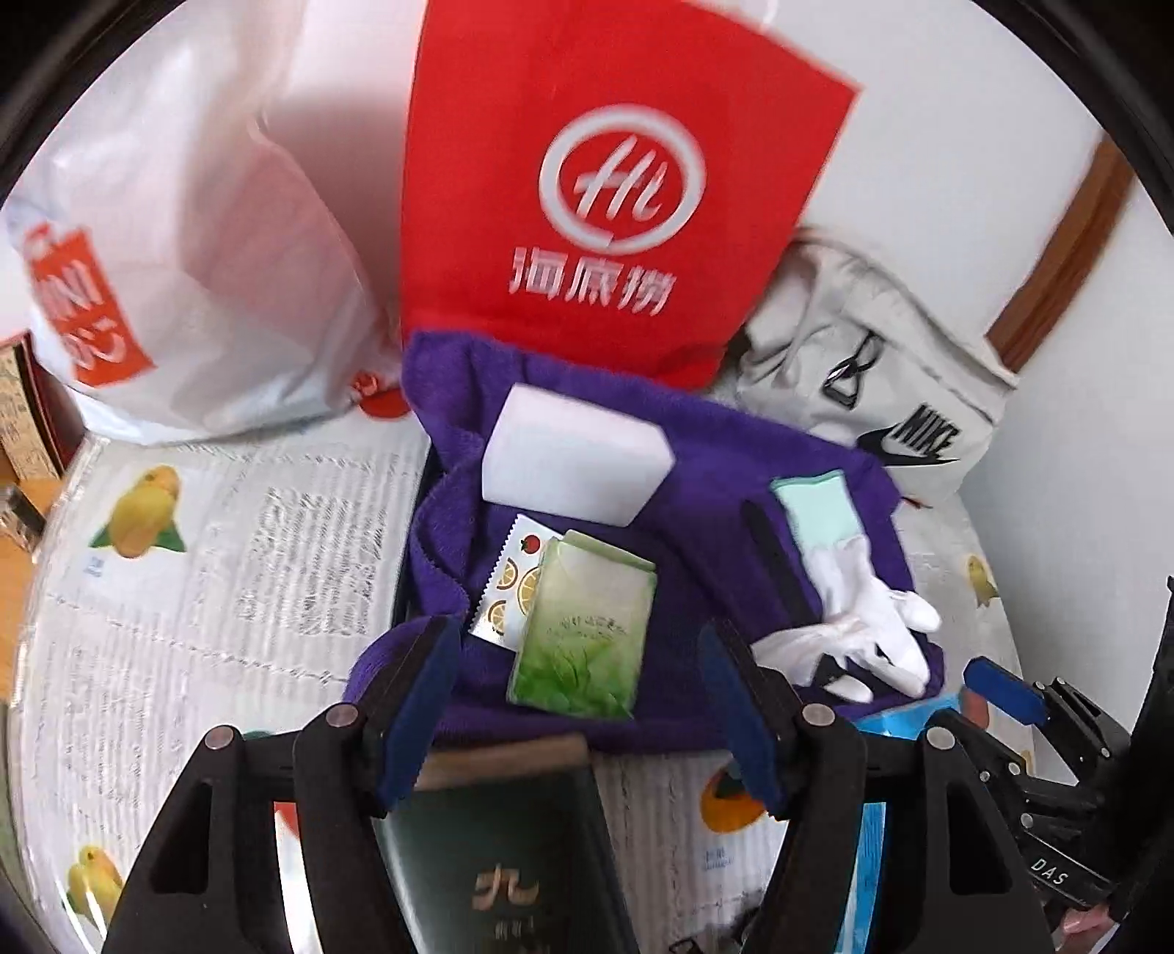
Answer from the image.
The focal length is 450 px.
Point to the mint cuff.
(823, 511)
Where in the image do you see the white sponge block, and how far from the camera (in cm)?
(572, 459), 20.5 cm
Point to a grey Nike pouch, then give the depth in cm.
(873, 382), 28.4 cm
